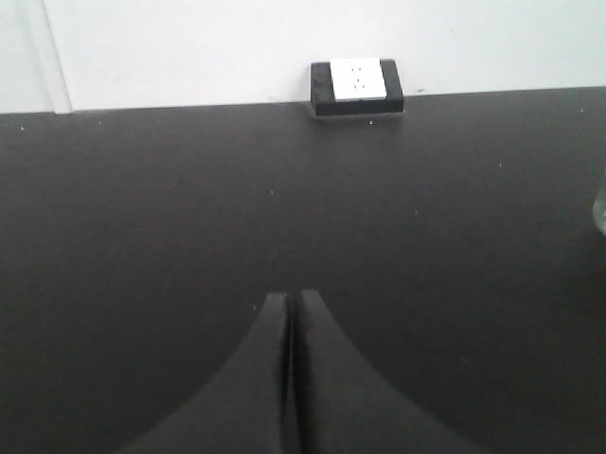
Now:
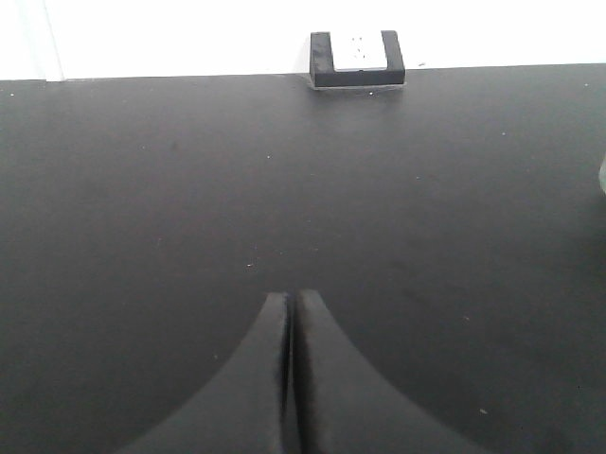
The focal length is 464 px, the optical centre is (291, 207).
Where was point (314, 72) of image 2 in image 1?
[315, 102]
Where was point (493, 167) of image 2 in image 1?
[490, 201]
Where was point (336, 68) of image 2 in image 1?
[337, 98]
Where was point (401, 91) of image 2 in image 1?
[400, 119]
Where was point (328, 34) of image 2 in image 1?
[328, 64]
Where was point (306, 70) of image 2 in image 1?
[307, 99]
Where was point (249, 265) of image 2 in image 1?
[253, 307]
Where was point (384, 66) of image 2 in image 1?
[384, 95]
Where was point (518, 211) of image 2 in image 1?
[514, 248]
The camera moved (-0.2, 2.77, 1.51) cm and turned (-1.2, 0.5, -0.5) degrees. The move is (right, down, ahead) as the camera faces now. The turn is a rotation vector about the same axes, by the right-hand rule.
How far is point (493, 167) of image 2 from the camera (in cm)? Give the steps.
In image 1: (490, 201)
Lens distortion: small
Corrected for the turn = (490, 201) rotated by (1.2, -0.5, 0.5) degrees = (485, 193)
Parallax in y = 193 - 167 = 26 px
Pixels from centre = 193 - 207 = -14 px
Depth = (focal length * move down - pixels from centre * move ahead) / parallax = (464 * 2.77 - (-14) * 1.51) / 26 = (1285.28 - (-21.14)) / 26 = 1306.42 / 26 = 50.2 cm
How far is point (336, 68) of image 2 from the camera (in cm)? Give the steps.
In image 1: (337, 98)
Lens distortion: small
Corrected for the turn = (337, 98) rotated by (1.2, -0.5, 0.5) degrees = (334, 88)
Parallax in y = 88 - 68 = 20 px
Pixels from centre = 88 - 207 = -119 px
Depth = (focal length * move down - pixels from centre * move ahead) / parallax = (464 * 2.77 - (-119) * 1.51) / 20 = (1285.28 - (-179.69)) / 20 = 1464.97 / 20 = 73.2 cm
